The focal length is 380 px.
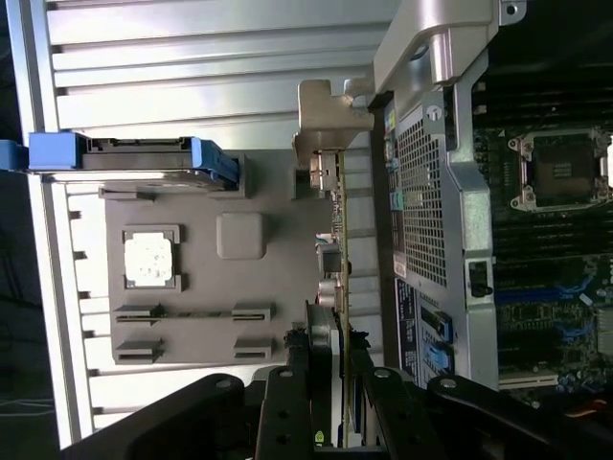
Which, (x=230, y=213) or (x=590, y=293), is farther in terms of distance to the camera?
(x=590, y=293)

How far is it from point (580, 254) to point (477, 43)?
259 mm

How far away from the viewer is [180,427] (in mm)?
85

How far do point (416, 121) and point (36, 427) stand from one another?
1.556 metres

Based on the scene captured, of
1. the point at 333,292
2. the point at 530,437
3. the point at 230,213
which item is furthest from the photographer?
the point at 230,213

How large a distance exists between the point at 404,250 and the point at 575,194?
18.1cm

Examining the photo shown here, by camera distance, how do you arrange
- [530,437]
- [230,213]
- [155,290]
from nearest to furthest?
1. [530,437]
2. [230,213]
3. [155,290]

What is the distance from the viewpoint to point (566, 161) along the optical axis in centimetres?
35.1

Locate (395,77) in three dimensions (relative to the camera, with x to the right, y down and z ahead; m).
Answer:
(0.066, -0.117, 0.278)

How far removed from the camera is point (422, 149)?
0.257m

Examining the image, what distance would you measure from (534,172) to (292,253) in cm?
24.1

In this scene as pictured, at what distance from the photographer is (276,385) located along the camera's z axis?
10.1 cm

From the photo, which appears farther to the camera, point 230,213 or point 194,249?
point 194,249

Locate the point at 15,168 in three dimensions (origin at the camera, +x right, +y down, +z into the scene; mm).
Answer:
(-160, -37, 207)

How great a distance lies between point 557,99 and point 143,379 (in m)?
0.485

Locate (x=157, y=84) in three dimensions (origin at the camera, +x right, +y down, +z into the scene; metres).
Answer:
(-0.144, -0.146, 0.364)

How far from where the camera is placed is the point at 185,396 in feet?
0.307

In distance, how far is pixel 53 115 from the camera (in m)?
0.362

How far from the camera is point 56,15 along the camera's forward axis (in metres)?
0.359

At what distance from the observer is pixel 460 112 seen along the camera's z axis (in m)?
0.216

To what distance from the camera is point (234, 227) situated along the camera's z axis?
22.6 centimetres

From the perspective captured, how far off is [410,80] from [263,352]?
0.876 ft

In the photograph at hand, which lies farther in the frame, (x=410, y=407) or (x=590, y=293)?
(x=590, y=293)
